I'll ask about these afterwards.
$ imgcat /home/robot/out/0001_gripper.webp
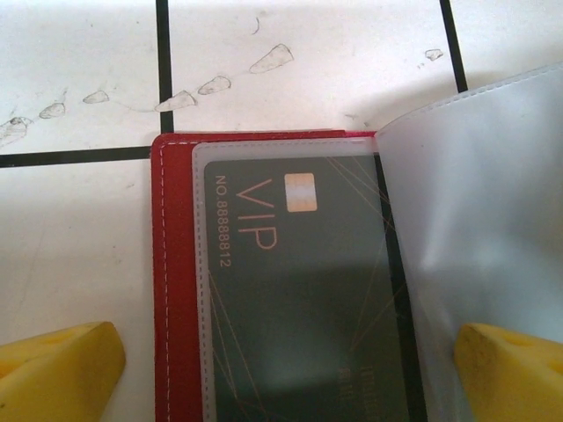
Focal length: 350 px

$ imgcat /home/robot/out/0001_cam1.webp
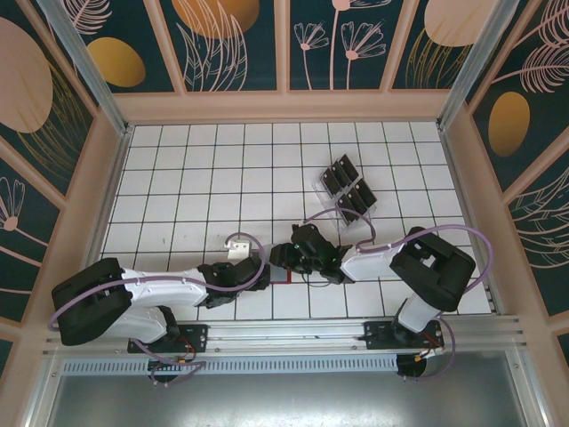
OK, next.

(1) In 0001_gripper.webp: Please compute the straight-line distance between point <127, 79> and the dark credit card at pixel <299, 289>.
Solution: 8.3 cm.
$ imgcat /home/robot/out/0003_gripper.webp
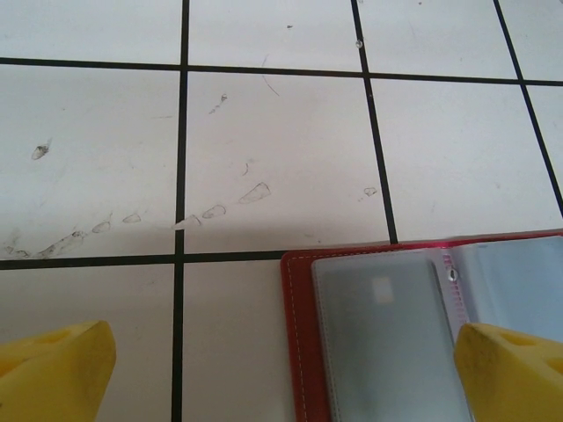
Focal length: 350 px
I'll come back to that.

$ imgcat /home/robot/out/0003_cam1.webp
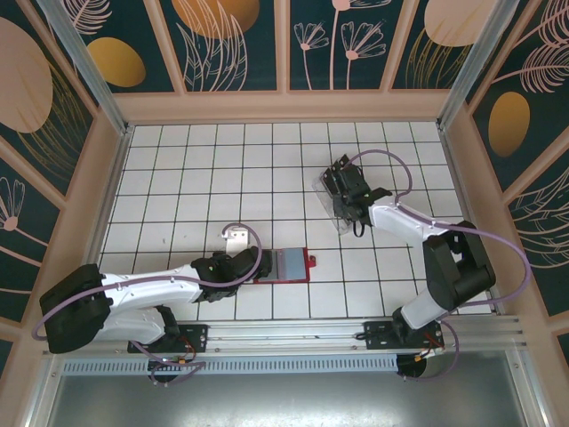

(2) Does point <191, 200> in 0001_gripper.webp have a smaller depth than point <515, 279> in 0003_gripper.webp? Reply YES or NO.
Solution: YES.
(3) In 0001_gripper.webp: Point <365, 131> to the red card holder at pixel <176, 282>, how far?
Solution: 7.4 cm.
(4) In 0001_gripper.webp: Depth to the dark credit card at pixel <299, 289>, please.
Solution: 9.3 cm.
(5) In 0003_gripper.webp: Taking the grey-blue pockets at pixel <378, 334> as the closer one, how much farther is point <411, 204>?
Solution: 2.8 cm.
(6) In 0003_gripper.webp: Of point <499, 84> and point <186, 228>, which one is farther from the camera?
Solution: Point <499, 84>.
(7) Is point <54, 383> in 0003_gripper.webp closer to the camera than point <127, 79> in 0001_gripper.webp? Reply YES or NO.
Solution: YES.
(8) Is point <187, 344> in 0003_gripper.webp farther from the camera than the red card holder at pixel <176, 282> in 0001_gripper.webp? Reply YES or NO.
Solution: YES.
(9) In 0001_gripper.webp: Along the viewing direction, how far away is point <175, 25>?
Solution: 11.2 cm.
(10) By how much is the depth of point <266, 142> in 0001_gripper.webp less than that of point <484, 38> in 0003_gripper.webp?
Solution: 11.7 cm.
